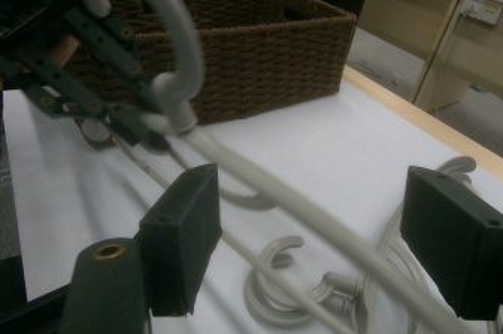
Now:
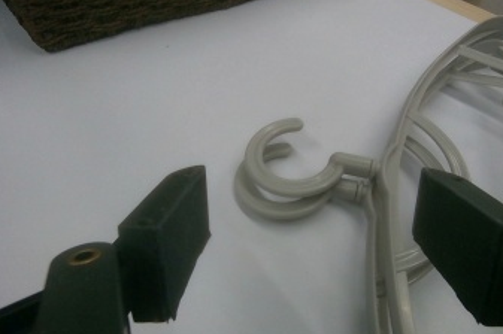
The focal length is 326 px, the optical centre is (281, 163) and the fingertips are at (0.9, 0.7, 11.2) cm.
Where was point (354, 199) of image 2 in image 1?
[341, 311]
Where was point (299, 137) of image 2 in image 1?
[300, 252]
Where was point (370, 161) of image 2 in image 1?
[355, 282]
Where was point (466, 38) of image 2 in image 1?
[441, 169]
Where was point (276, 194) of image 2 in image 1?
[280, 304]
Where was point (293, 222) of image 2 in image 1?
[291, 329]
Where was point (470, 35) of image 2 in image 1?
[444, 166]
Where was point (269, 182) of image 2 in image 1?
[275, 293]
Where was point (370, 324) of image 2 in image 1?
out of view
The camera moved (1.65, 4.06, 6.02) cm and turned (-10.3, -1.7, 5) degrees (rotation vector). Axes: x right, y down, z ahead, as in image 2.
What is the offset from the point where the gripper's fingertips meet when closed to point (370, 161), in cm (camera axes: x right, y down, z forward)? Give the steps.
Match in image 1: (355, 282)
Lens distortion: small
Without the rotation = (355, 282) rotated by (10.3, 1.7, -5) degrees = (369, 213)
Shift in y = 213 - 161 = 52 px
Pixels from centre = 213 - 163 = 50 px
Depth = (focal length * move down - pixels from centre * move ahead) / shift = (326 * 4.06 - 50 * 6.02) / 52 = (1323.56 - 301) / 52 = 1022.56 / 52 = 19.7 cm
Right of the camera = (x - centre x) * depth / focal length = (370 - 281) * 19.7 / 326 = 5.4 cm
Down from the camera = (y - centre y) * depth / focal length = (161 - 163) * 19.7 / 326 = -0.1 cm
From the fingertips = (right, down, depth) - fingertips = (5.4, -0.1, 19.7) - (0.9, 0.7, 11.2) = (4.5, -0.8, 8.5) cm
Between the fingers? no
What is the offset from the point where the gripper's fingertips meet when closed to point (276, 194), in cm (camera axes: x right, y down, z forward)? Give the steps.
Match in image 1: (280, 304)
Lens distortion: small
Without the rotation = (280, 304) rotated by (10.3, 1.7, -5) degrees = (299, 238)
Shift in y = 238 - 194 = 44 px
Pixels from centre = 238 - 163 = 75 px
Depth = (focal length * move down - pixels from centre * move ahead) / shift = (326 * 4.06 - 75 * 6.02) / 44 = (1323.56 - 451.5) / 44 = 872.06 / 44 = 19.8 cm
Right of the camera = (x - centre x) * depth / focal length = (276 - 281) * 19.8 / 326 = -0.3 cm
Down from the camera = (y - centre y) * depth / focal length = (194 - 163) * 19.8 / 326 = 1.9 cm
From the fingertips = (right, down, depth) - fingertips = (-0.3, 1.9, 19.8) - (0.9, 0.7, 11.2) = (-1.2, 1.2, 8.6) cm
Between the fingers? no
